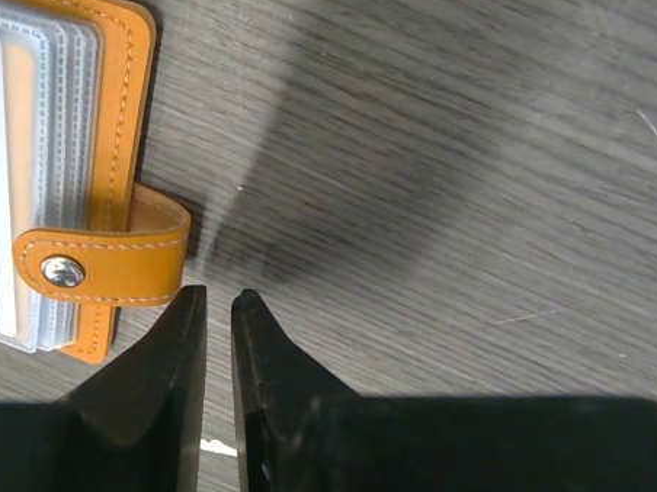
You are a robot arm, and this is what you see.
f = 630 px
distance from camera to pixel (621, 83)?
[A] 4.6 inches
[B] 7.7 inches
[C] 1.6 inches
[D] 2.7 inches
[A] 4.6 inches
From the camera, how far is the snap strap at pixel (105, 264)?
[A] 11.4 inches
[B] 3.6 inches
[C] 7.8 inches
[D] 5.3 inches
[D] 5.3 inches
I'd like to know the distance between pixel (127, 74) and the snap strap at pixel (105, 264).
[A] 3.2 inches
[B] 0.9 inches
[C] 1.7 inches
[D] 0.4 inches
[C] 1.7 inches
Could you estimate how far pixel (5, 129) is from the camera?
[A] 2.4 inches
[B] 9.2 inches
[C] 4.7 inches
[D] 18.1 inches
[C] 4.7 inches
